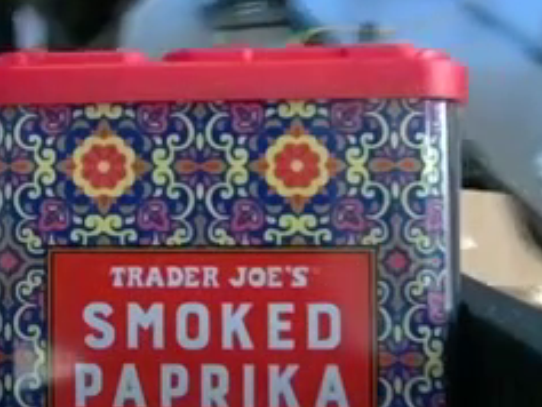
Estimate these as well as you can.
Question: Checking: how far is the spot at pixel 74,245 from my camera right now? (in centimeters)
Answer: around 8.1 cm

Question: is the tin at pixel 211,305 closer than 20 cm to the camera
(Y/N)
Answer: Y

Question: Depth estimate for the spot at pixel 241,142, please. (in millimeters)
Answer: around 83 mm

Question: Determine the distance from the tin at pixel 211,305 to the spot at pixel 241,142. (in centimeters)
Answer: around 1.8 cm

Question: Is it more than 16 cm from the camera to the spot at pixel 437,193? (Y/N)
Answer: N

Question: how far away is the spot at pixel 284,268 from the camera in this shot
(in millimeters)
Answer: around 84 mm

